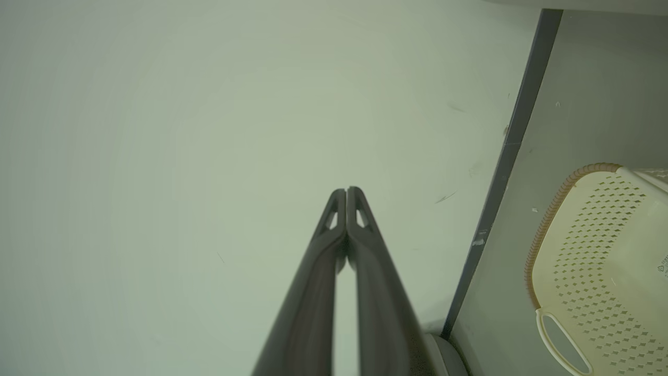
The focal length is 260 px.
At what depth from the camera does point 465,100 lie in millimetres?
521

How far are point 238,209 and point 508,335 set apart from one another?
0.84 meters

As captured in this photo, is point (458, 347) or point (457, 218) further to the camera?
point (458, 347)

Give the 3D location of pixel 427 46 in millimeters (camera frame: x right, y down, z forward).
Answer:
(169, -250, 454)

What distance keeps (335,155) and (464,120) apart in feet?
0.94

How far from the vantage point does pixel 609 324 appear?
1.206 ft

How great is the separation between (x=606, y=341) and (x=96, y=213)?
1.01 meters

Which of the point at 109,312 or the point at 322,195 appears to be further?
the point at 109,312

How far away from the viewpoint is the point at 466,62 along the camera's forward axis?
1.562ft

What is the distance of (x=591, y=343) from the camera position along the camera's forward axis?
13.97 inches

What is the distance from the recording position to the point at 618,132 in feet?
1.24

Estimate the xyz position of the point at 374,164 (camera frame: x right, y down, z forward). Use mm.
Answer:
(96, -49, 594)

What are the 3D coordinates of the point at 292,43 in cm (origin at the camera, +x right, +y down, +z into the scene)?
(-6.9, -24.2, 43.2)

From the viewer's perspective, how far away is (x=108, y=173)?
21.01 inches

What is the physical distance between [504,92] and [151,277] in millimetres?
1028

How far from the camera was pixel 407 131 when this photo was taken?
55.2 centimetres

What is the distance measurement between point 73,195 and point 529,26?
100.0 cm

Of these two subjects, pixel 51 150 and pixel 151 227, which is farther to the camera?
pixel 151 227

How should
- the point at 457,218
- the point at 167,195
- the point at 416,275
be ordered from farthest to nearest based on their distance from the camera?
the point at 416,275, the point at 457,218, the point at 167,195

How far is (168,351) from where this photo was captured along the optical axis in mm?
1020

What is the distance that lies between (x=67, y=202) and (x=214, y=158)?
375 millimetres

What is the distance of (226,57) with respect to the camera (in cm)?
43.3

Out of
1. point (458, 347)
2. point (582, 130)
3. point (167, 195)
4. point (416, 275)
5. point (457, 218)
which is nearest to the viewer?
point (582, 130)
